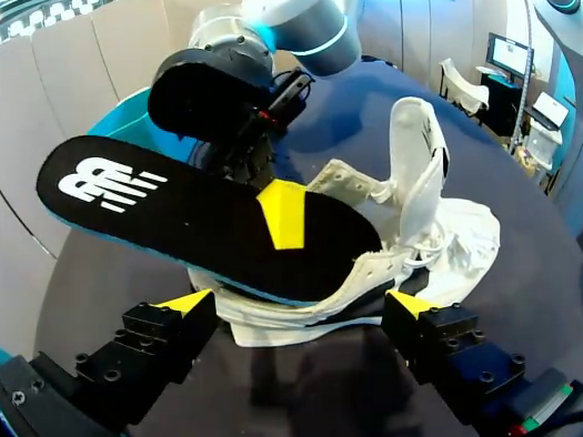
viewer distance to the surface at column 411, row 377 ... 5.8 inches
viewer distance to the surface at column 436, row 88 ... 67.8 inches
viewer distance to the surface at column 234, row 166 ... 6.8 inches
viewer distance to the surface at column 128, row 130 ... 11.6 inches
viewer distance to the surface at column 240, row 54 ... 6.9 inches
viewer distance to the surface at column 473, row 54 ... 53.5 inches
